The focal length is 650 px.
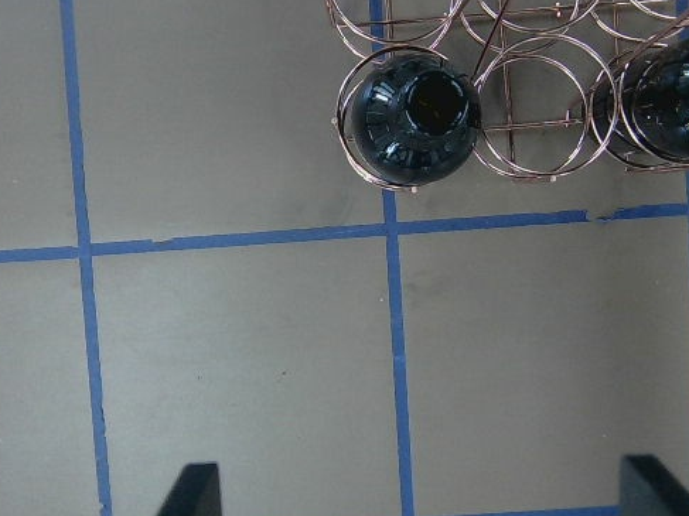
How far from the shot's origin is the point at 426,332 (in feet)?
1.718

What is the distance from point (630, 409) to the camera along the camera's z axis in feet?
1.705

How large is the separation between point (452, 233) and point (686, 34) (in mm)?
240

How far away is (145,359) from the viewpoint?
0.538 meters

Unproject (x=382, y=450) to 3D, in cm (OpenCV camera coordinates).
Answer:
(3.1, 15.5, 53.4)

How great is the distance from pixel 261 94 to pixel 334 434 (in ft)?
0.916

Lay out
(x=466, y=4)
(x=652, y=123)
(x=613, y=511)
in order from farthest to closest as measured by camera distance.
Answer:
1. (x=613, y=511)
2. (x=466, y=4)
3. (x=652, y=123)

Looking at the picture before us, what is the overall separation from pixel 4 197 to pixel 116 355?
0.155 metres

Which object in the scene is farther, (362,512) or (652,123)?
(362,512)

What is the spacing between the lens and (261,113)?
1.694 ft

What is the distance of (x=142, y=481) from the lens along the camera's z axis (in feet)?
1.795

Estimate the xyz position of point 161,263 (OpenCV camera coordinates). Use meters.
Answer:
(-0.146, 0.004, 0.531)

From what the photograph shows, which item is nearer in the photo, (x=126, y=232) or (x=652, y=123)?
(x=652, y=123)

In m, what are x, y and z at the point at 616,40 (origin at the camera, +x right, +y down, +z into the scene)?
(0.211, -0.170, 0.494)

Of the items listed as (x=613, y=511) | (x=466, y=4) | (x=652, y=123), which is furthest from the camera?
(x=613, y=511)

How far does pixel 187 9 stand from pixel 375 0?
0.148 meters

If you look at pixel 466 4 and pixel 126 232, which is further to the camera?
pixel 126 232

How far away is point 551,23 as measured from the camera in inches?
19.63

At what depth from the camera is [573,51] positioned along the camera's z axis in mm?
497

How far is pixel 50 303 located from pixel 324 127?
262 millimetres

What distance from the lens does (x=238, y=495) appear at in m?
0.544

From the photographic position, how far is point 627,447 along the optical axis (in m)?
0.522

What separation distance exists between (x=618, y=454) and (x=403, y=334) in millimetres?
198
